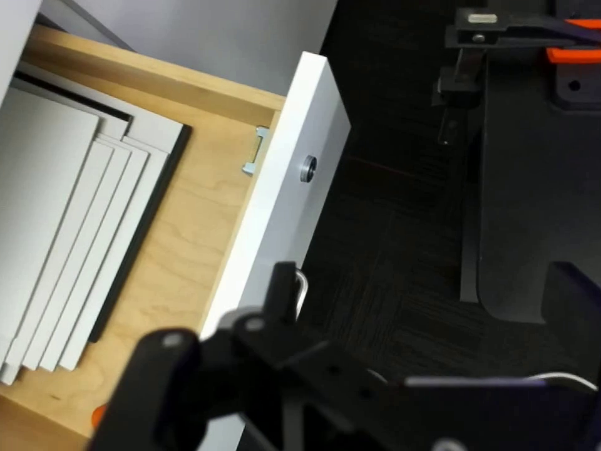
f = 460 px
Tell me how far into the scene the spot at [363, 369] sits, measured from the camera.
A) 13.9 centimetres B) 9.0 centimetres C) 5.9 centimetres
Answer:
B)
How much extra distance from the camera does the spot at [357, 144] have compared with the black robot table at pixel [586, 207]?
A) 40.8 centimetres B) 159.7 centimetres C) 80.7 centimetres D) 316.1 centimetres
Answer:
C)
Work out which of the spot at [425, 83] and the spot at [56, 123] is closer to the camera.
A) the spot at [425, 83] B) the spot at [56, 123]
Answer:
B)
